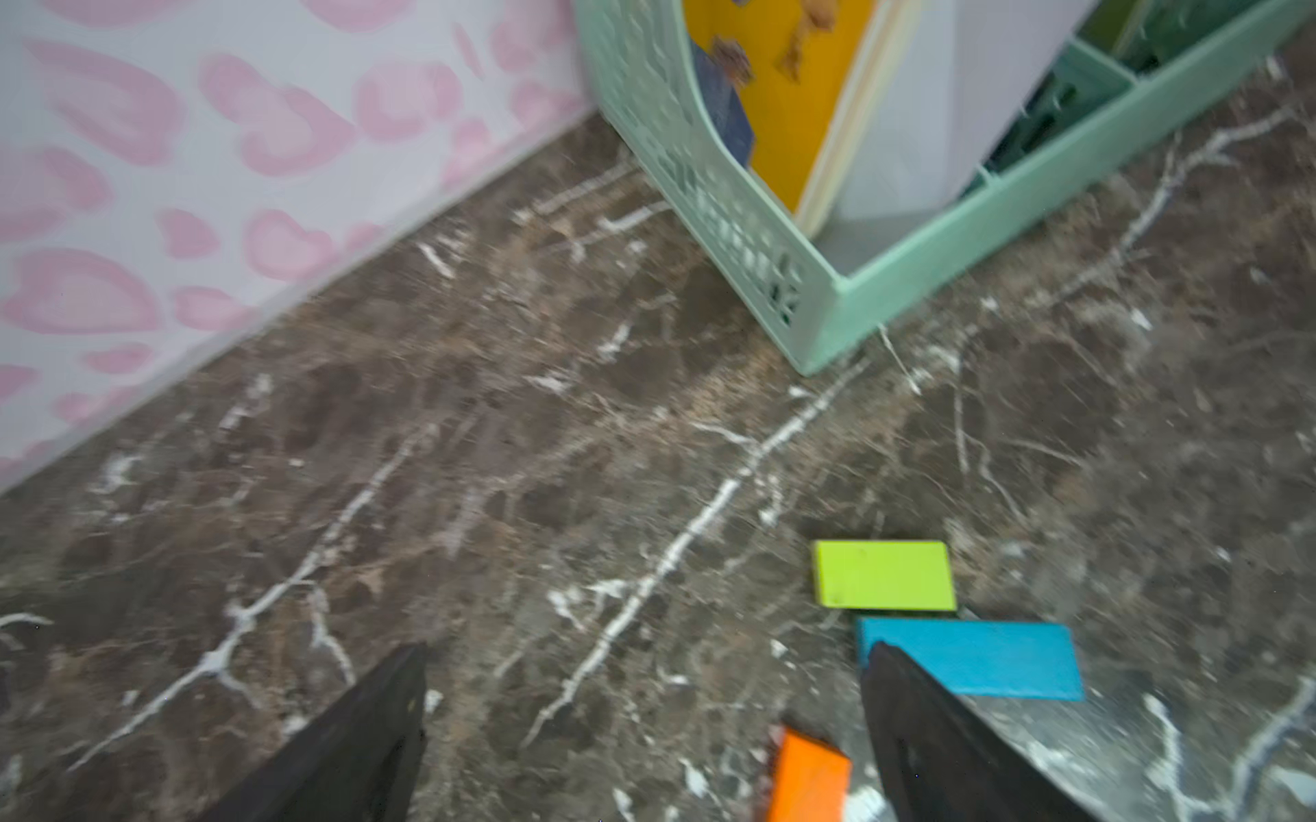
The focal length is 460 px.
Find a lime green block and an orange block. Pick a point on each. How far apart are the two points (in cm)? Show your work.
Lime green block: pixel (870, 575), depth ≈ 23.0 cm
Orange block: pixel (811, 783), depth ≈ 21.0 cm
Difference across the image ≈ 9.0 cm
Depth difference = 23.0 − 21.0 = 2.0 cm
Total distance = √(difference across the image² + depth difference²) = √(9.0² + 2.0²) = 9.2 cm
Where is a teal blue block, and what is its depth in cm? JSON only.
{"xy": [984, 657], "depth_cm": 21.4}
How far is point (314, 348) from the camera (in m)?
0.336
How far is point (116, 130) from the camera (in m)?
0.248
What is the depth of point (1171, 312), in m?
0.260
